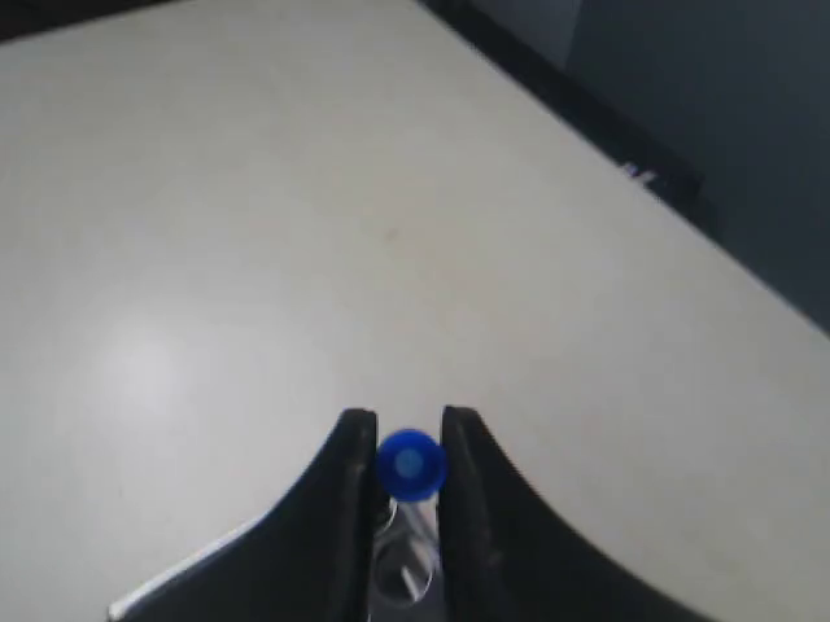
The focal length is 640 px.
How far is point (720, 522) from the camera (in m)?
0.337
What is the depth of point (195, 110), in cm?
55.7
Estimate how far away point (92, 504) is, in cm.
33.2
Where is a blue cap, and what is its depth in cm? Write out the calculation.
Position in the image: (410, 463)
Opposite edges: (411, 429), (411, 500)
Apparent span = 500 - 429 = 71 px
Actual span: about 1.2 cm
Distance from the camera = focal length * actual span / apparent span = 640 * 1.2 / 71 = 10.8 cm
